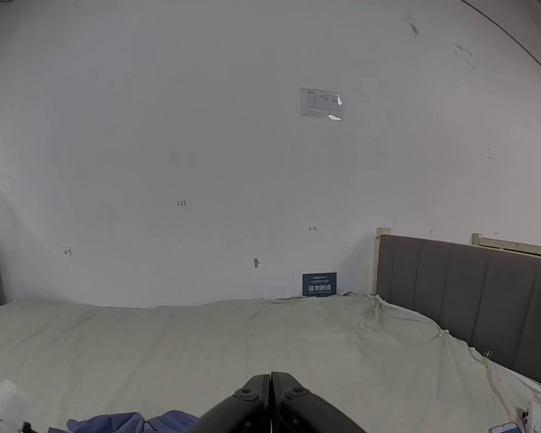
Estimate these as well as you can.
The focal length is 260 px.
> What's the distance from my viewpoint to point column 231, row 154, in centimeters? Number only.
117.1
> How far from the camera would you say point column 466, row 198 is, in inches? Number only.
53.1
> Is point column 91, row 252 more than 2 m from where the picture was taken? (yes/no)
no
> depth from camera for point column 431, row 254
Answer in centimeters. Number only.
76.1
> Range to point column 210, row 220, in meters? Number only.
1.150
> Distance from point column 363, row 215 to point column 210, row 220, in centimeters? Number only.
75.1
